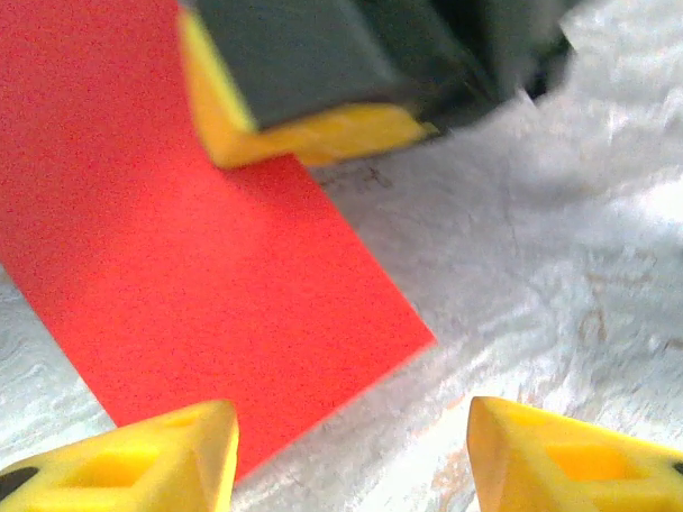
[request] Depth estimate for the surface at (205, 334), please. Use mm. Leave out the unit.
[reply] 133
[request] does the surface at (679, 129) sit closer to the lens than the surface at (146, 424) does
(Y/N)
[reply] N.
[request] How far is the surface at (146, 424) to the surface at (205, 334)? Use mm. Leave out the unit.
[reply] 55
[request] Give an estimate of the distance between the surface at (610, 85) and the surface at (54, 312). Use mm. Leave out the unit.
[reply] 261
[request] Does the surface at (601, 353) fall at a range of less than 100 millimetres from the camera? (Y/N)
[reply] N.
[request] Check which of the surface at (123, 310) and the surface at (610, 85) is farther from the camera.
[reply] surface at (610, 85)
[request] Give the depth of the surface at (54, 312) relative to the camera. Use mm. Leave out the unit.
[reply] 140
